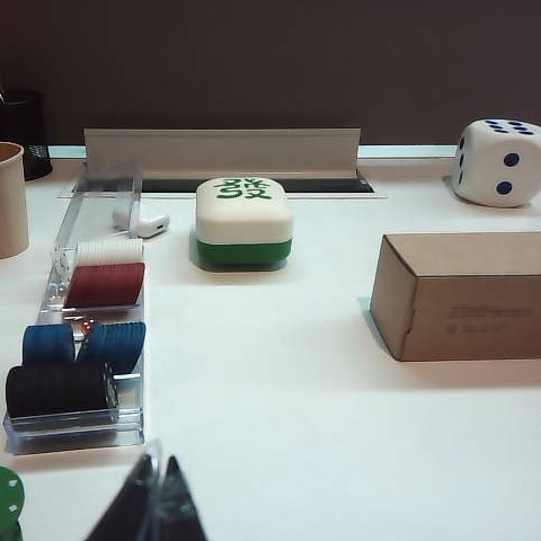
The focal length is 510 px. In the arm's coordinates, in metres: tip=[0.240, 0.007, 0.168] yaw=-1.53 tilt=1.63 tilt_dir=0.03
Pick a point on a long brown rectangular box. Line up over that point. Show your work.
Long brown rectangular box: at (468, 295)
Spot straight below the gripper: below the picture
Error right in the picture: about 0.172 m
Error up in the picture: about 0.221 m
Picture right, in the arm's axes = (cos(yaw), sin(yaw)) = (cos(-1.53), sin(-1.53)) = (0.041, -0.999)
Picture up, in the arm's axes = (-sin(yaw), cos(yaw)) = (0.999, 0.041)
Move = error right * picture right + error up * picture up = 0.172 * (0.041, -0.999) + 0.221 * (0.999, 0.041) = (0.228, -0.163) m
New position = tip + move = (0.240, 0.007) + (0.228, -0.163) = (0.468, -0.156) m
Distance to move = sqrt(0.228^2 + (-0.163)^2) = 0.280 m
Lined up before moving (within 0.02 m)? 0.280 >= 0.02, so no
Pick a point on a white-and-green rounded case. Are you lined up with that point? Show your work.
White-and-green rounded case: at (245, 220)
Spot straight below the gripper: below the picture
Error right in the picture: about 0.038 m
Error up in the picture: about 0.341 m
Picture right, in the arm's axes = (cos(yaw), sin(yaw)) = (cos(-1.53), sin(-1.53)) = (0.041, -0.999)
Picture up, in the arm's axes = (-sin(yaw), cos(yaw)) = (0.999, 0.041)
Move = error right * picture right + error up * picture up = 0.038 * (0.041, -0.999) + 0.341 * (0.999, 0.041) = (0.342, -0.024) m
New position = tip + move = (0.240, 0.007) + (0.342, -0.024) = (0.582, -0.017) m
Distance to move = sqrt(0.342^2 + (-0.024)^2) = 0.343 m
Lined up (within 0.02 m)? 0.343 >= 0.02, so no
